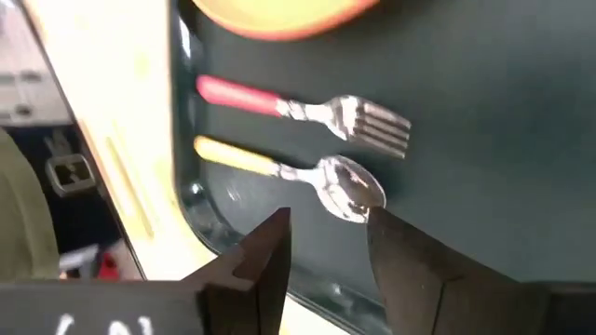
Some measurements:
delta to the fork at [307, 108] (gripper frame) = 0.005 metres left, 0.022 metres up, 0.115 metres forward
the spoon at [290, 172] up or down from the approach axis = down
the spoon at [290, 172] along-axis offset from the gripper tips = 0.123 metres
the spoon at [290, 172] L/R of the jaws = left
